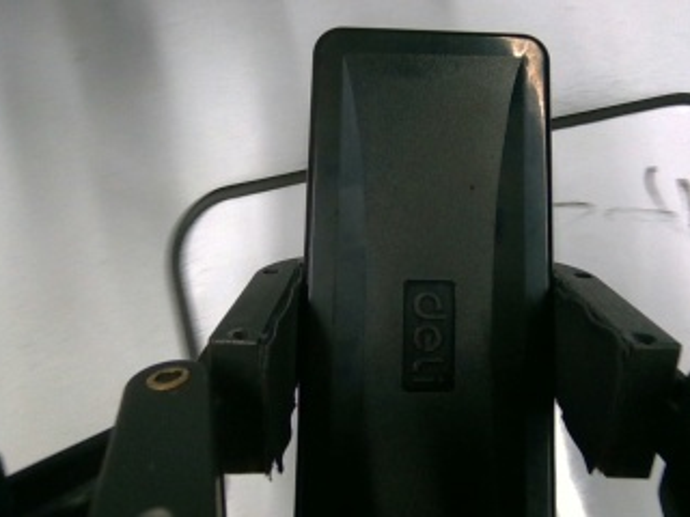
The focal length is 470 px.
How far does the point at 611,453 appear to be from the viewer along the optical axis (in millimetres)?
63

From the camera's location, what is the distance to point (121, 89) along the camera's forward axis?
0.13 metres

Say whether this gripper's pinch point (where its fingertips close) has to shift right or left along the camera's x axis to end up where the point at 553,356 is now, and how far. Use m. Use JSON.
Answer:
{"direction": "right", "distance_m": 0.020}

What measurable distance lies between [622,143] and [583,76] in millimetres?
23

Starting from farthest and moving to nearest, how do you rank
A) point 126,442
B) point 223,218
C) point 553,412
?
point 223,218 → point 553,412 → point 126,442

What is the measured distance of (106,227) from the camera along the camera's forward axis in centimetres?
12.3

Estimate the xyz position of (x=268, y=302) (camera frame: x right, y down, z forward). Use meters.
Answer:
(-0.012, 0.007, 0.075)

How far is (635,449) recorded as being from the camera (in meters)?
0.06

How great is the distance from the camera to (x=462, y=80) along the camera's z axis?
83 mm

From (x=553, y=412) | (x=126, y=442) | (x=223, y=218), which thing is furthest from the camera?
(x=223, y=218)

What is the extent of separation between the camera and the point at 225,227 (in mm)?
121

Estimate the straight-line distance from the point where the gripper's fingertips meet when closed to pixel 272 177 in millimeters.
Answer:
46

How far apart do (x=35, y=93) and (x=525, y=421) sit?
0.14 m

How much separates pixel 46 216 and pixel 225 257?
1.84 inches

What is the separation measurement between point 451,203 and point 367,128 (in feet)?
0.07

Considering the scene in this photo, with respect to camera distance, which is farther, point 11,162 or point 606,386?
point 11,162

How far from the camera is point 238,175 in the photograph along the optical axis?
0.12 m

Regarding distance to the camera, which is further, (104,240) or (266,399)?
(104,240)

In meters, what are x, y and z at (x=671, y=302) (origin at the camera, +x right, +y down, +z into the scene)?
(0.089, 0.012, 0.122)

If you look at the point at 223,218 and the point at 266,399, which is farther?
the point at 223,218

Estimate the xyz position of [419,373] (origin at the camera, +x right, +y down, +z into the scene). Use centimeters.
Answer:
(1.3, 1.9, 7.8)

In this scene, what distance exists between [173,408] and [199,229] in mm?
72

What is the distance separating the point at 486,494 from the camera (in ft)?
0.25

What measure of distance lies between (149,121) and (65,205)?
1.19 inches

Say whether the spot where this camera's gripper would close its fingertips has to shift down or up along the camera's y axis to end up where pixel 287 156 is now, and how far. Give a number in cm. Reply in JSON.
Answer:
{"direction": "up", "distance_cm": 3.4}

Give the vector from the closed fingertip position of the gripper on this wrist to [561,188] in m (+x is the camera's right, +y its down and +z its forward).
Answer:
(0.044, -0.026, 0.013)

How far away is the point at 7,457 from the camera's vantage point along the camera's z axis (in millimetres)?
116
